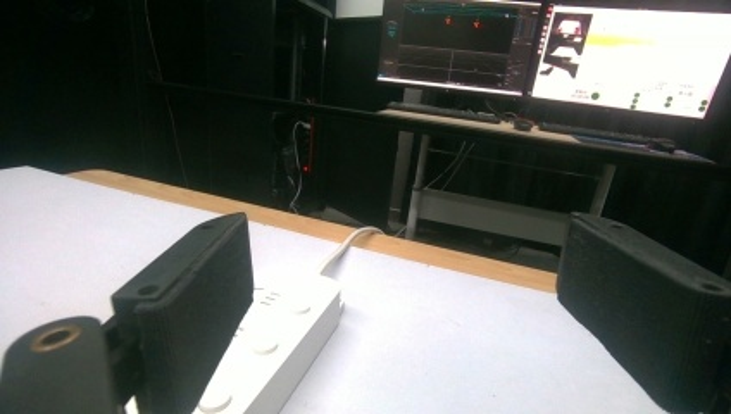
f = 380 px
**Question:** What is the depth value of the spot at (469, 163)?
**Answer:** 81.2 inches

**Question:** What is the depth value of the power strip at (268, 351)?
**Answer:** 8.2 inches

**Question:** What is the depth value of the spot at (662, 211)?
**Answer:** 71.7 inches

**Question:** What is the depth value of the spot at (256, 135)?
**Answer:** 66.2 inches

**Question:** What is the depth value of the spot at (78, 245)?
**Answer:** 14.0 inches

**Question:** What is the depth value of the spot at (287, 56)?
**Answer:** 77.4 inches

